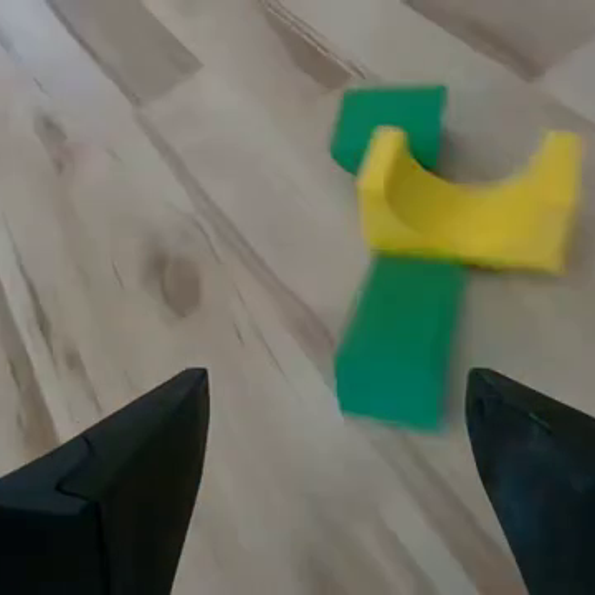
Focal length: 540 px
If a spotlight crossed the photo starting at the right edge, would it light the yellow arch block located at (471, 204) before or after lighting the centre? Before.
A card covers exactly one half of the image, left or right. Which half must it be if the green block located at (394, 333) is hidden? Right.
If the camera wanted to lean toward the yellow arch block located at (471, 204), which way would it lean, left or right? Right.
